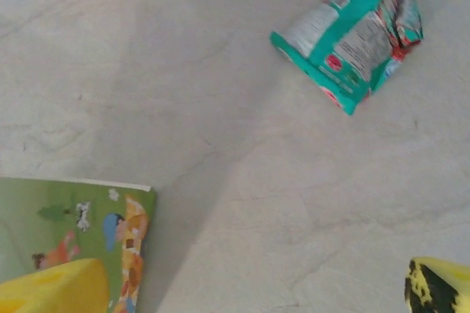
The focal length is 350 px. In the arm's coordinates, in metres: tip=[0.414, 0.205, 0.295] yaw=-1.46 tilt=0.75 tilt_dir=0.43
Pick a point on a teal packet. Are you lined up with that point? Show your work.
Teal packet: pixel (352, 36)
Where the gripper would land if lowered vertically: (332, 242)
Gap right in the image: about 0.035 m
Gap up in the image: about 0.197 m
Image right, in the arm's axes = (cos(yaw), sin(yaw)) = (cos(-1.46), sin(-1.46)) = (0.111, -0.994)
Image up, in the arm's axes = (-sin(yaw), cos(yaw)) = (0.994, 0.111)
Move = gap right * image right + gap up * image up = 0.035 * (0.111, -0.994) + 0.197 * (0.994, 0.111) = (0.200, -0.013) m
New position = tip + move = (0.414, 0.205) + (0.200, -0.013) = (0.614, 0.192) m
Distance to move = sqrt(0.200^2 + (-0.013)^2) = 0.200 m
Lined up (within 0.02 m)? 0.200 >= 0.02, so no
